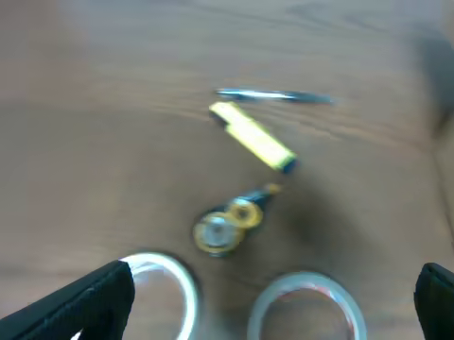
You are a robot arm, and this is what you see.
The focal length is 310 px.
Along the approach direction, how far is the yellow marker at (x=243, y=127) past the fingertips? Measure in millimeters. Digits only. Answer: 258
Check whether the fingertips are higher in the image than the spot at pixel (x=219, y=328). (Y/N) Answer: Y.
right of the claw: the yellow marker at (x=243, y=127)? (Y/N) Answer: N.
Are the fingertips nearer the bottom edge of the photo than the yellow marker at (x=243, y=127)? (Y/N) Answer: Y.
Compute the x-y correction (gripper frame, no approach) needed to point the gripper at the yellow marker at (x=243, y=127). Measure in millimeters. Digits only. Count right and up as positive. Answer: -31, -36
